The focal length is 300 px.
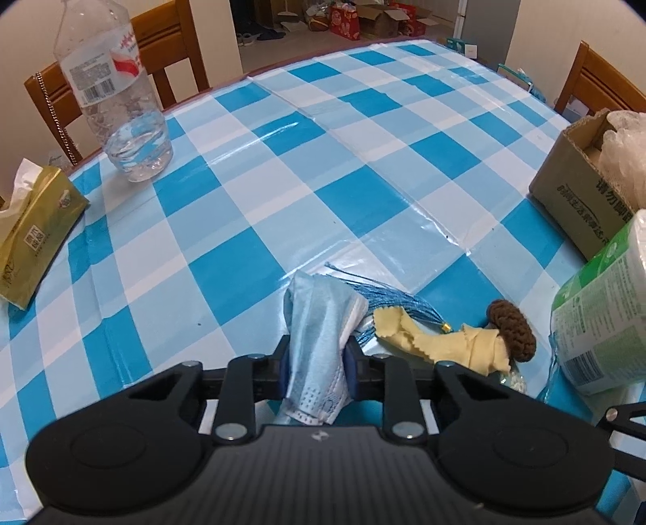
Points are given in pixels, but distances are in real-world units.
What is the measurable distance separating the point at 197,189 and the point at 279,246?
0.101 meters

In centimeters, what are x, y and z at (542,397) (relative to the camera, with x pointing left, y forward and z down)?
(-15.1, 14.9, 8.5)

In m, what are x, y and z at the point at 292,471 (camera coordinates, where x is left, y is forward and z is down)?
(0.005, 0.048, 0.038)

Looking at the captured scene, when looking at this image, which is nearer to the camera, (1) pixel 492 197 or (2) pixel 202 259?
(2) pixel 202 259

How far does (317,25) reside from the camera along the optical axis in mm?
2491

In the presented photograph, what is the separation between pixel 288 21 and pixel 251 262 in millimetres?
3776

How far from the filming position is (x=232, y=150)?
26.8 centimetres

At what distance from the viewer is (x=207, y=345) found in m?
0.178

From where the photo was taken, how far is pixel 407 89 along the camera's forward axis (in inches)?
12.81

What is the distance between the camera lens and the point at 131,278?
202mm

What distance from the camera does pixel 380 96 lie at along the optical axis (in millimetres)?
313

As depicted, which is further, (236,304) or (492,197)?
(492,197)

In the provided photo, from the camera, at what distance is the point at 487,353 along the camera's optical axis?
13.9 cm

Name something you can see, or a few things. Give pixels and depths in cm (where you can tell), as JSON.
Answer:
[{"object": "water bottle", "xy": [117, 92]}, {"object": "blue tassel", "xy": [391, 297], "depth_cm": 19.0}, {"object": "wrapped paper roll", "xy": [601, 318]}, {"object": "tissue pack", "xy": [32, 242]}, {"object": "brown crocheted scrunchie", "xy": [513, 329], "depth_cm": 13.9}, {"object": "cardboard box", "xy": [581, 193]}]

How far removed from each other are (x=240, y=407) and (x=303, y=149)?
243mm

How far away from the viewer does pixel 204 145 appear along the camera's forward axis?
0.274 meters

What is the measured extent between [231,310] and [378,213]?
0.422ft

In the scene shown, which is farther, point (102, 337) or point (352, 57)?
point (352, 57)
